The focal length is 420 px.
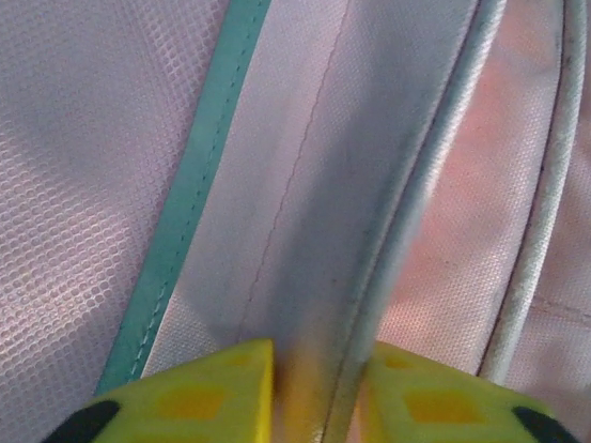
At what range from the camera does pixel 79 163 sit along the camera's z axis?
92 millimetres

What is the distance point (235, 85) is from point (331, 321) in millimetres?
58

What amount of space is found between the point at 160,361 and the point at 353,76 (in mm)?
76

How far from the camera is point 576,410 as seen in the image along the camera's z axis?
0.354 ft

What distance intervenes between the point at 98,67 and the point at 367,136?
2.47 inches

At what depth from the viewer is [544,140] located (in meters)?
0.10

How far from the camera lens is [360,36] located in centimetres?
9.1

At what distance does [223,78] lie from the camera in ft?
0.32

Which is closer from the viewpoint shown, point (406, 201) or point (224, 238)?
point (406, 201)

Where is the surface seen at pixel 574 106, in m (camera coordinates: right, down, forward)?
(0.068, -0.028, 0.098)

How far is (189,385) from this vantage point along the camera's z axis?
0.07 meters

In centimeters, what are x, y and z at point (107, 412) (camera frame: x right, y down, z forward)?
(-2.8, 2.8, 6.3)

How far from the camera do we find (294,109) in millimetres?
96

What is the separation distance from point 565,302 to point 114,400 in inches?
4.20

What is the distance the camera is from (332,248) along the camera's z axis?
0.08 metres

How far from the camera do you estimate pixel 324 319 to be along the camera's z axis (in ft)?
0.26

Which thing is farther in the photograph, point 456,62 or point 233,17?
point 233,17

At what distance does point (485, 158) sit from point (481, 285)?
0.03 metres

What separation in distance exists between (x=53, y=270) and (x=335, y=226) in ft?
0.20

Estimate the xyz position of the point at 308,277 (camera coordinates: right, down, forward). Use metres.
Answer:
(0.003, 0.011, 0.085)
